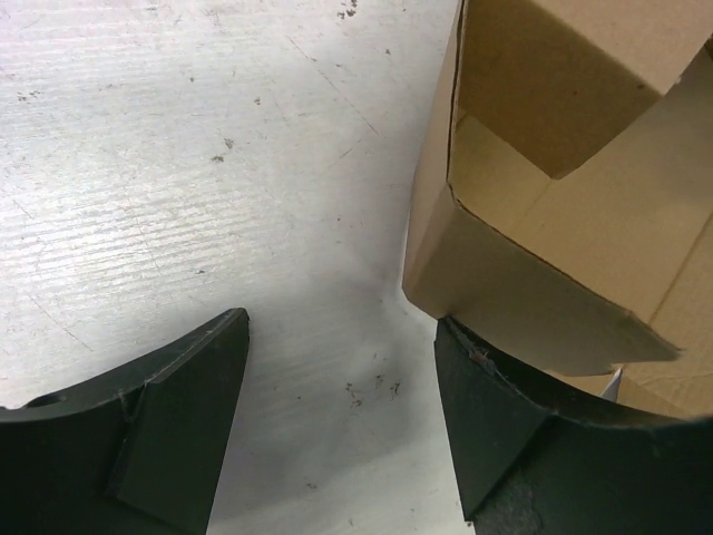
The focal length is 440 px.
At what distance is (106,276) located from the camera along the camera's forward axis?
0.140 metres

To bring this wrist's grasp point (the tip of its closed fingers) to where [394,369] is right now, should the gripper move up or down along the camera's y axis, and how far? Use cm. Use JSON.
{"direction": "down", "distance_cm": 2.1}

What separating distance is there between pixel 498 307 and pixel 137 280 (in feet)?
0.372

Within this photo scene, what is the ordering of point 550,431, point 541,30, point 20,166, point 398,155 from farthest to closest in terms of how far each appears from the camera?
point 398,155, point 20,166, point 541,30, point 550,431

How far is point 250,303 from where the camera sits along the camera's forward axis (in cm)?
15.5

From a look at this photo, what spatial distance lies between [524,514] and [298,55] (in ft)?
0.531

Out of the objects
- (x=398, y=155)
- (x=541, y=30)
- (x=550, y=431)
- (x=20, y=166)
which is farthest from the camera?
(x=398, y=155)

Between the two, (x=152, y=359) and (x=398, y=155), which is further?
(x=398, y=155)

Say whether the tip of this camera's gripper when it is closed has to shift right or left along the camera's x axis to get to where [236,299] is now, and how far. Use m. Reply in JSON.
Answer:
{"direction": "left", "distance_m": 0.036}

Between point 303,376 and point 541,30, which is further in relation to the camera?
point 303,376

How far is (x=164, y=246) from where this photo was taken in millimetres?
146

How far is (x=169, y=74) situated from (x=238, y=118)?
2.7 centimetres

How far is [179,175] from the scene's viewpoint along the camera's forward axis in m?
0.149

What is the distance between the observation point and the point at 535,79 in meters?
0.106

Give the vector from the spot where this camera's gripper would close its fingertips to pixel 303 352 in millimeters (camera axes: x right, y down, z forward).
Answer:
(-13, 12, 11)

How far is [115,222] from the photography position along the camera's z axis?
0.465 feet

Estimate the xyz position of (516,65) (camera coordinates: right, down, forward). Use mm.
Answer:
(40, -51, 106)

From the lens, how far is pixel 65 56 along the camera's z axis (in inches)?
5.49

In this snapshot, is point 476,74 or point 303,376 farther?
point 303,376

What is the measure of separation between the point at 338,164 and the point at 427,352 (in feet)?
0.271

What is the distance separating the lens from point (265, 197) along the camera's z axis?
0.520 feet

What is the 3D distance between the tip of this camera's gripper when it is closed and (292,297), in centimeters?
2.2

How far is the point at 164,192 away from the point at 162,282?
3.0 cm

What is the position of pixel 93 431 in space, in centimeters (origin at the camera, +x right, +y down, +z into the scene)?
(-3.8, 2.3, 6.4)

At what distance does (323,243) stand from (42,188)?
0.092 meters

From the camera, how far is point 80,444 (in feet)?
0.200

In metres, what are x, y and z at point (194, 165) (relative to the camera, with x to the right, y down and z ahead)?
(-0.055, -0.037, 0.151)
